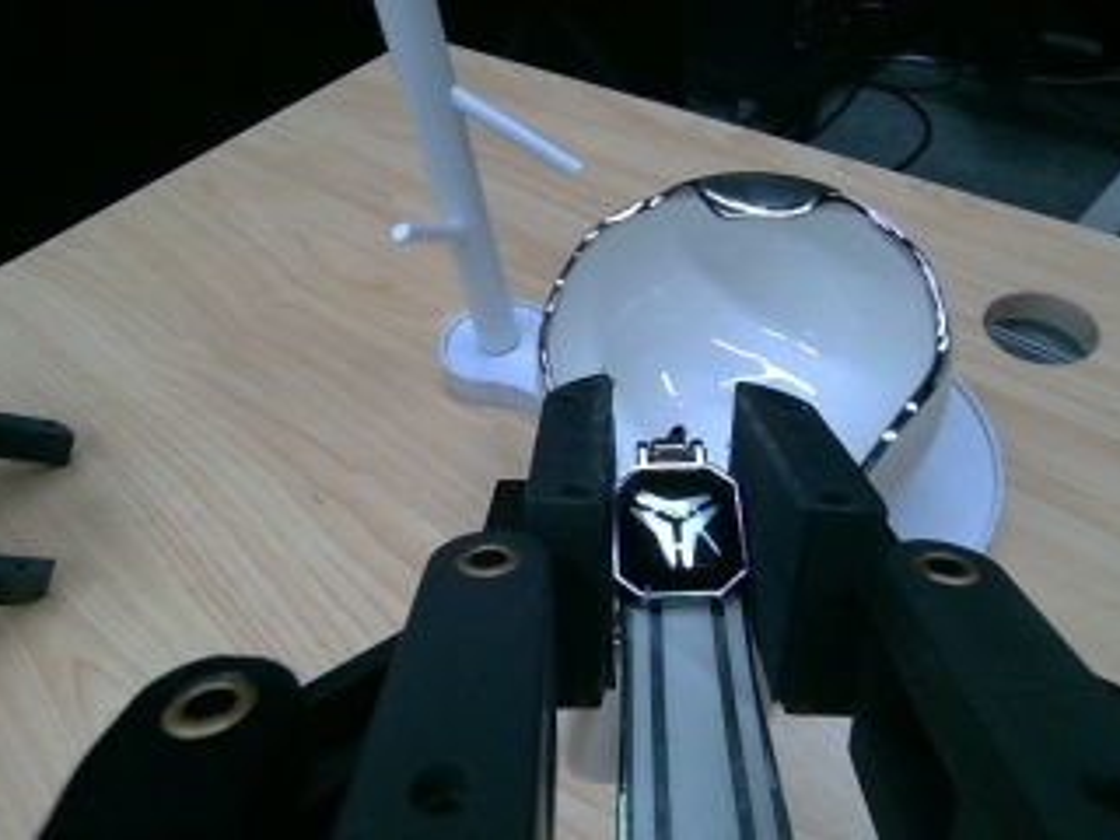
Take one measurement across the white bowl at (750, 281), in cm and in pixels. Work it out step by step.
Actual size ≈ 13.0 cm
Opposite edges: (546, 307), (951, 344)
Size in the image = √((951 - 546)² + (344 - 307)²) = 407 px
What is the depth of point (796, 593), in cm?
7.6
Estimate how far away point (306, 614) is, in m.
0.299
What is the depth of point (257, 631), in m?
0.296
